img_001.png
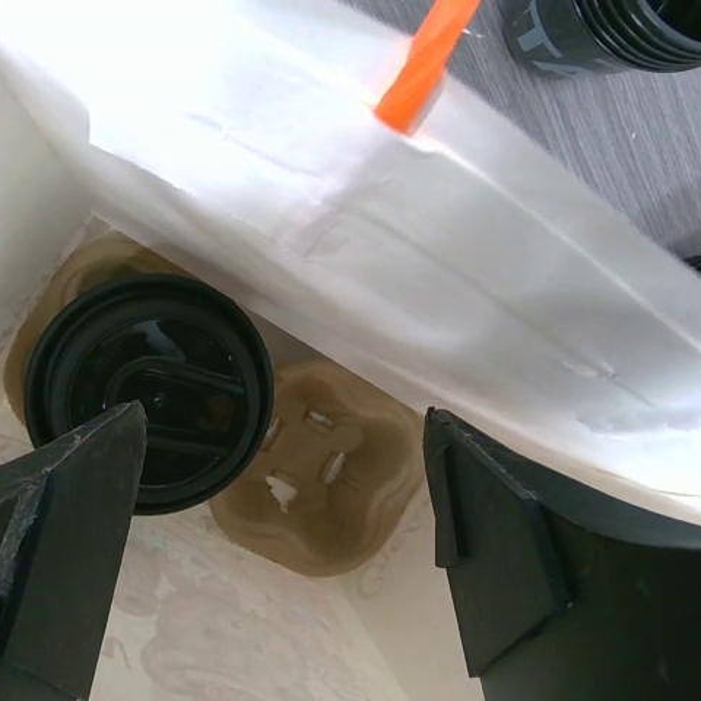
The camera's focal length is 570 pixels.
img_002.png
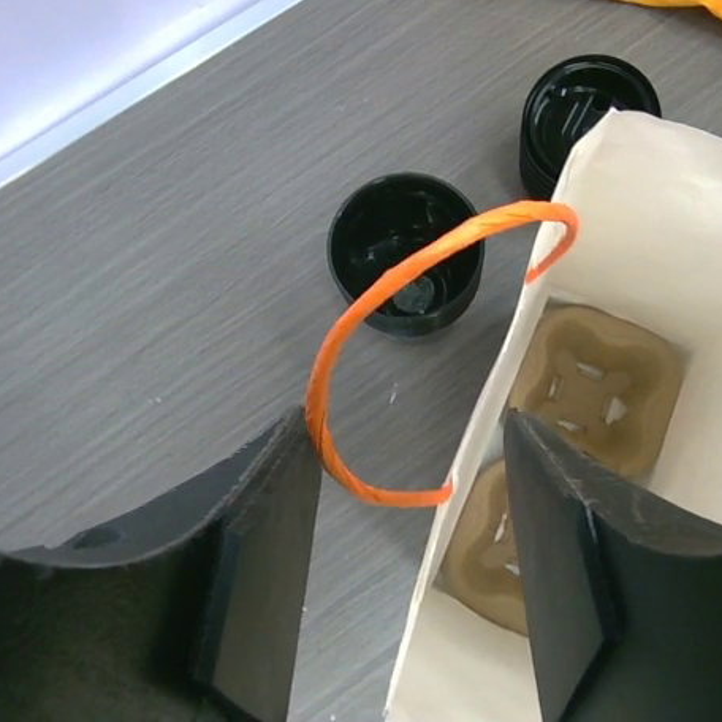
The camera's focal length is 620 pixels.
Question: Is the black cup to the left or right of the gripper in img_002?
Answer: right

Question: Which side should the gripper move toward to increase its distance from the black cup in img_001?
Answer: left

